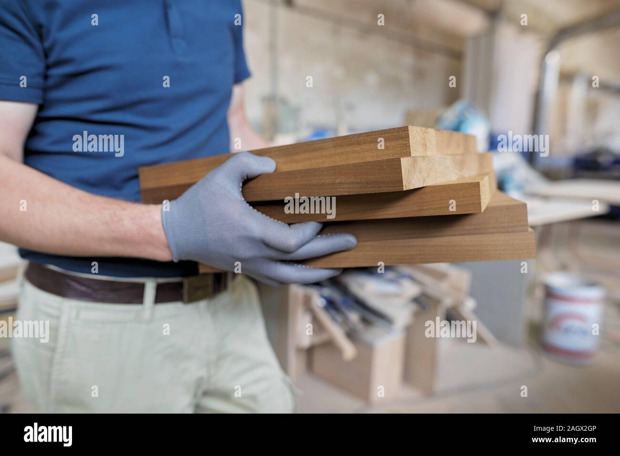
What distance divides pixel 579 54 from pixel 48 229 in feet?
28.4

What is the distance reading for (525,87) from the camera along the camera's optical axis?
5379mm

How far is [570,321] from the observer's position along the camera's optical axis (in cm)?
213

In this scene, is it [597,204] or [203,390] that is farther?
[597,204]

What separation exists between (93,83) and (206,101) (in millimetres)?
201

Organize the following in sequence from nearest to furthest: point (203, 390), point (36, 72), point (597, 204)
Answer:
point (36, 72) → point (203, 390) → point (597, 204)

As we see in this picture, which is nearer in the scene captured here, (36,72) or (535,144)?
(36,72)

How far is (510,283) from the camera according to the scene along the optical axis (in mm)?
2254

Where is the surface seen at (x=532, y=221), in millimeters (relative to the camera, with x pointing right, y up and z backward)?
(967, 27, -1782)

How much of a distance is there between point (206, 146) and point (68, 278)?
36cm

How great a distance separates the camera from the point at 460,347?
2303 mm

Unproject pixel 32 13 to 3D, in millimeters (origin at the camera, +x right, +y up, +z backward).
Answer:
(-424, 329, -625)

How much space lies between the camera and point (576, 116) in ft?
24.4

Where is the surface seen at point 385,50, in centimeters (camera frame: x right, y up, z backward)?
(78, 185, -426)

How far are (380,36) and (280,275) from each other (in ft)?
13.6

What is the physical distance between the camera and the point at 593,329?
2096mm

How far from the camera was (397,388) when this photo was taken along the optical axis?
1879mm

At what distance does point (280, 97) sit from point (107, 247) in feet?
9.46

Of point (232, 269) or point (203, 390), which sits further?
point (203, 390)

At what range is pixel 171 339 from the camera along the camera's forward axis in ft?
2.49

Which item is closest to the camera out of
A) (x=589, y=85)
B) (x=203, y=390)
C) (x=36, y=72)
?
(x=36, y=72)

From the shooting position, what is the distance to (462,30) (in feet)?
16.8

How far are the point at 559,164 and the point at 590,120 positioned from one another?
106 inches
